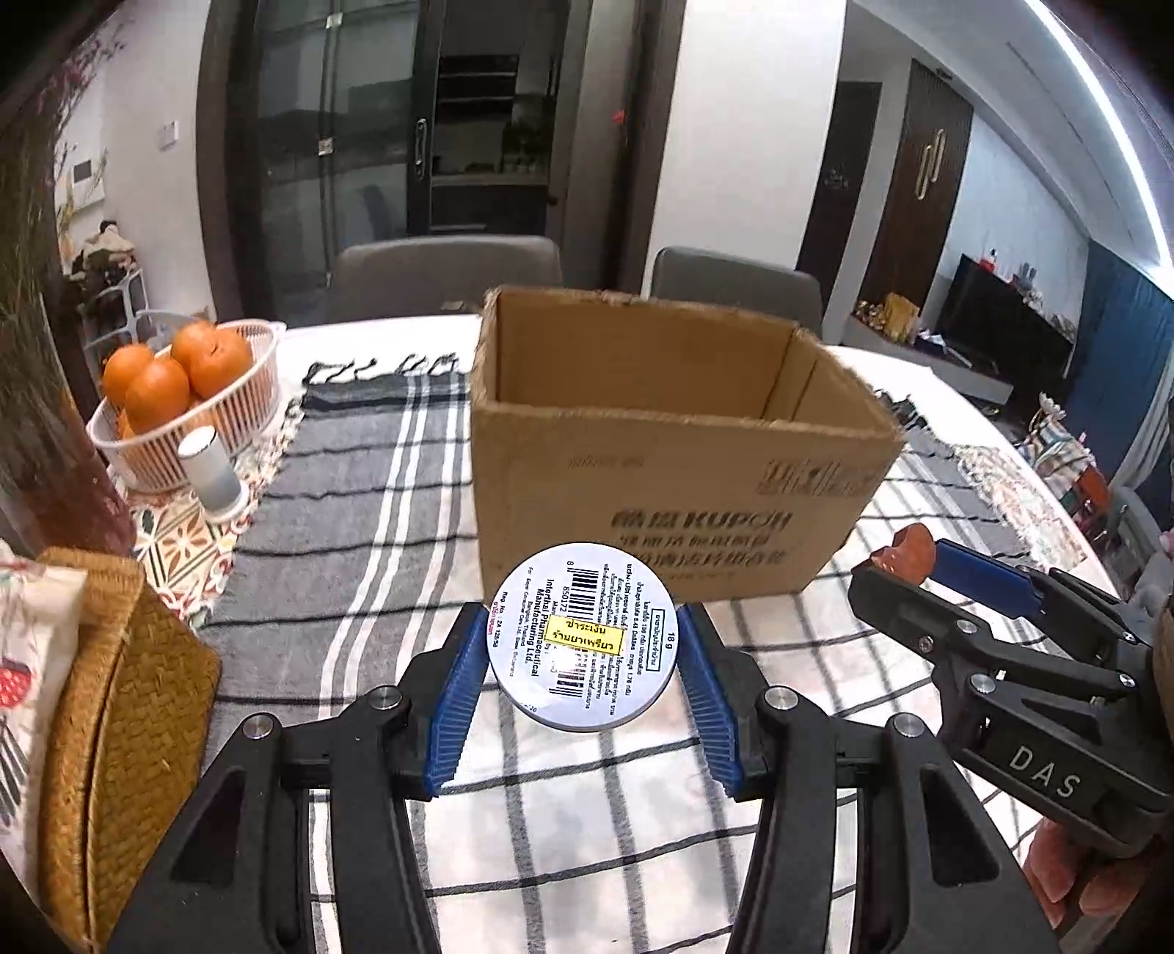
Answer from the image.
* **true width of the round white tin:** 0.048 m
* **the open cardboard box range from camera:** 0.193 m
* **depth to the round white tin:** 0.108 m
